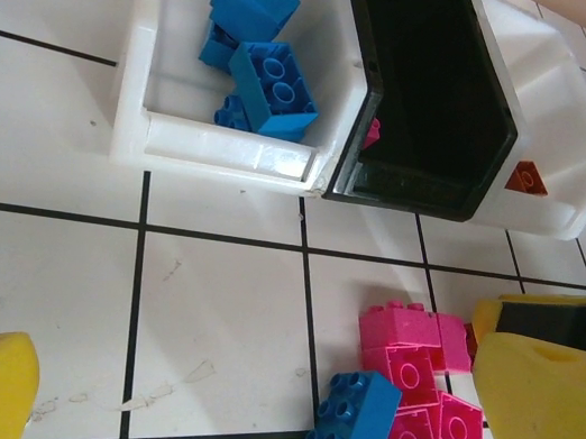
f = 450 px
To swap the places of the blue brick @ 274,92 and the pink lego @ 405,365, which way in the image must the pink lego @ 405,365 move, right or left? left
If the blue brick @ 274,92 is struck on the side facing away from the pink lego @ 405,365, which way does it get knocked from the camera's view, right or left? right
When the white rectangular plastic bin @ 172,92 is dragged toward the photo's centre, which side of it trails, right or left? left
